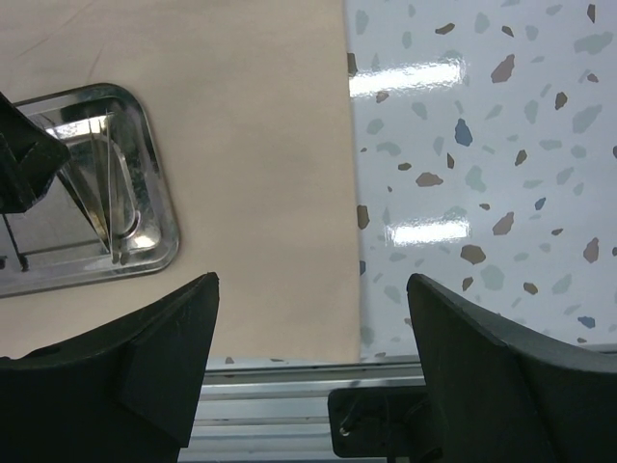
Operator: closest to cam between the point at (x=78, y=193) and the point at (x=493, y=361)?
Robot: The point at (x=493, y=361).
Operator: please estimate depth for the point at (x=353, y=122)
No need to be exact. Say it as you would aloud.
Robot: Three hundred three millimetres.
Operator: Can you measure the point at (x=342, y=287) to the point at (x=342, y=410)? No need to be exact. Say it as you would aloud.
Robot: One hundred twenty-one millimetres.
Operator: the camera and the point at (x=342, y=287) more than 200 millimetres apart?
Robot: Yes.
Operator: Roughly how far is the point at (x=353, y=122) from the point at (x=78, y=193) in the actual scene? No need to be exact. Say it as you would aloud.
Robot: Two hundred forty-nine millimetres.
